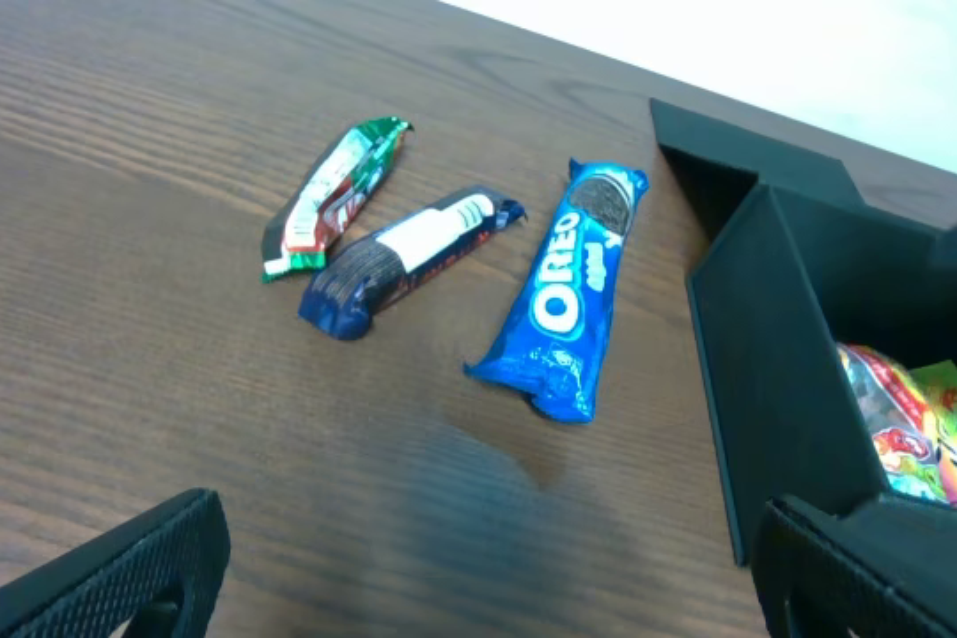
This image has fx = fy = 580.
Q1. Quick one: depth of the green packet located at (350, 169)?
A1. 30.1 centimetres

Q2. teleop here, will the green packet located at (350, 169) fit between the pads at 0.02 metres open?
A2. no

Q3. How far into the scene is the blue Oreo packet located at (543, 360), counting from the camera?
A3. 24.9 centimetres

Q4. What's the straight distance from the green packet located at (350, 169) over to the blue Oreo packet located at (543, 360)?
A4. 14.6 centimetres

